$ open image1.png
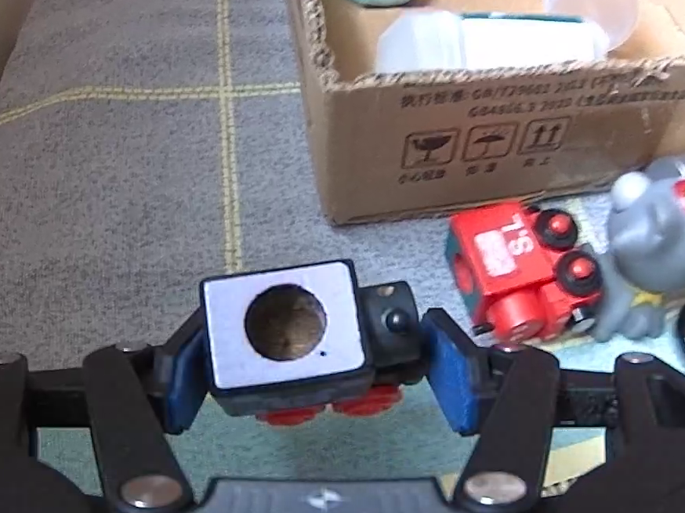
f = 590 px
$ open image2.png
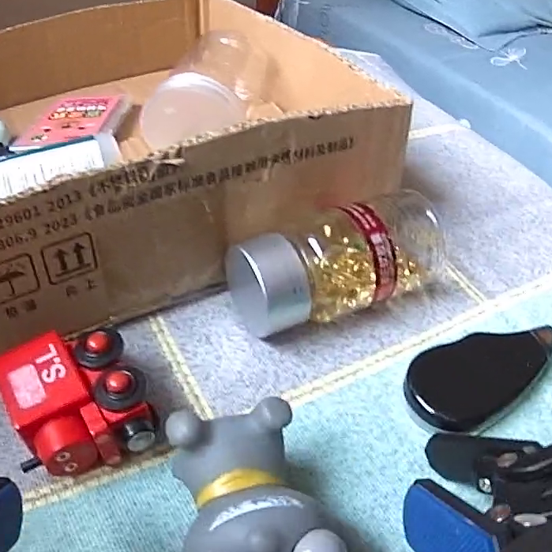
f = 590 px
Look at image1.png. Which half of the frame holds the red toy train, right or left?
right
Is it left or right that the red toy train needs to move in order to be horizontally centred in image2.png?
right
